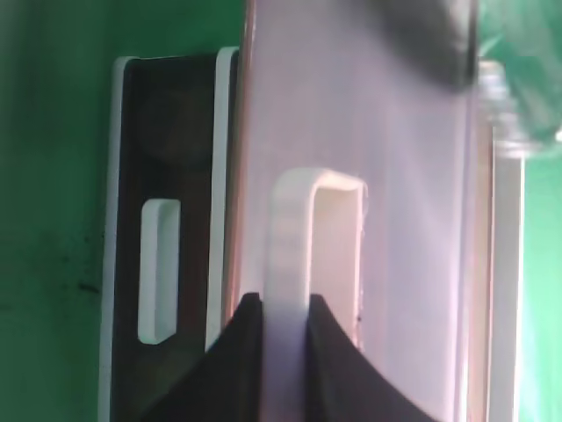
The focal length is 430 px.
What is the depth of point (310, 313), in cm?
10.1
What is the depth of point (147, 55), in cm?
35.6
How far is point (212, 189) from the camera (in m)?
0.27
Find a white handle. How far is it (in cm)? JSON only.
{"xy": [161, 213], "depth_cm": 26.1}
